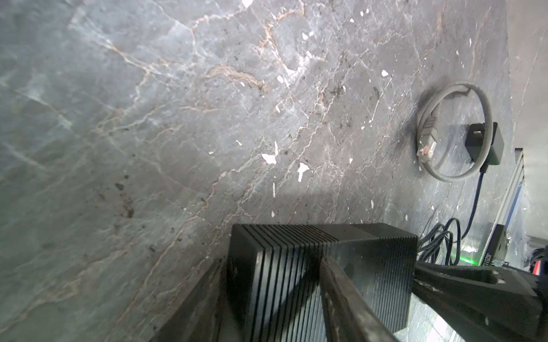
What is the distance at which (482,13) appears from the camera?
27.0cm

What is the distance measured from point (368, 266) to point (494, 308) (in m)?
0.087

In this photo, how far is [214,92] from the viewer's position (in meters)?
0.091

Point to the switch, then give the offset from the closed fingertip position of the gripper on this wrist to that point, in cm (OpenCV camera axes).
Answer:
(370, 260), offset (5.9, 0.5, 2.2)

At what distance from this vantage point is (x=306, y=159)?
4.78 inches

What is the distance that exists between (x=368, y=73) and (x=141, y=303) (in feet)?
0.614

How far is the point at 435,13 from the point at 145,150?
11.33 inches

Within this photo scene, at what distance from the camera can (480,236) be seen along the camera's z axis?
0.321 meters

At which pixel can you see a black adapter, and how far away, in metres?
(497, 149), 0.253 metres

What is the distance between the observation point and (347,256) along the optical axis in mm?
104

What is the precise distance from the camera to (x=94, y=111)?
0.070m

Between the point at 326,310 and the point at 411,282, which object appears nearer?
the point at 326,310

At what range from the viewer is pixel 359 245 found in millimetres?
109

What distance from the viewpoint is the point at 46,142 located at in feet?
0.211

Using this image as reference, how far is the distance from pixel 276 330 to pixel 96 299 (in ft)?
0.236

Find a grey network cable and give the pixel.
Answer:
(454, 133)

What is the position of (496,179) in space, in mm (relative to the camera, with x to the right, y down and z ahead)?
(411, 31, 353)

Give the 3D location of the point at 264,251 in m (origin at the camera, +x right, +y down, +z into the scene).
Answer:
(-0.004, 0.034, 0.078)

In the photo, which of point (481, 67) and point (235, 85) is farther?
point (481, 67)

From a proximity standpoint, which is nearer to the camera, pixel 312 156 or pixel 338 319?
pixel 338 319
